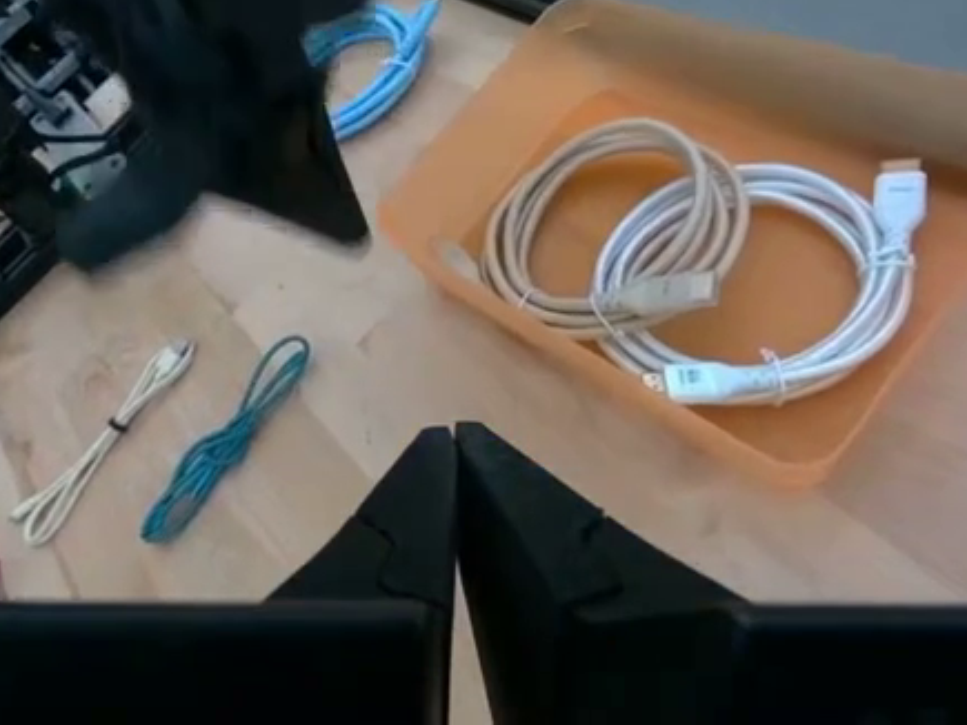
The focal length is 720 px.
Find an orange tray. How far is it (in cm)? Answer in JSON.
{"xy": [792, 101], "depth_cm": 37.1}
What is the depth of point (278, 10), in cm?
23.4
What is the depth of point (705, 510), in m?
0.323
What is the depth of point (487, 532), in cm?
8.1
